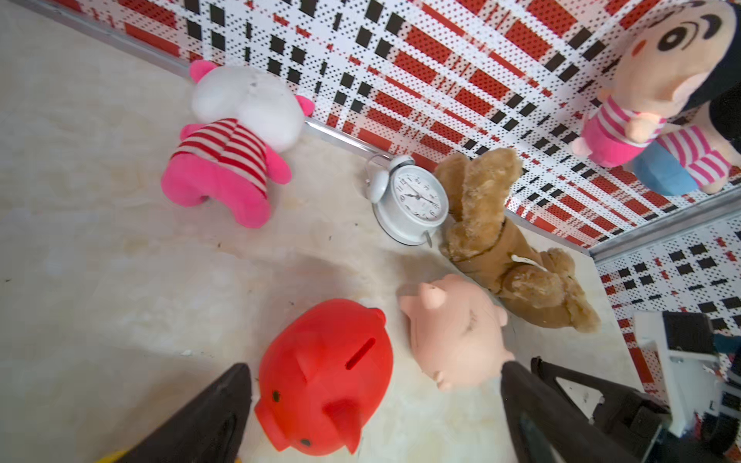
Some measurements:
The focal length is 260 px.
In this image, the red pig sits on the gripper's left.
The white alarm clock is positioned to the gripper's right.
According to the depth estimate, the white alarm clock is 39.9 cm from the camera.
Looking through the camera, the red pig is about 19.2 cm away.
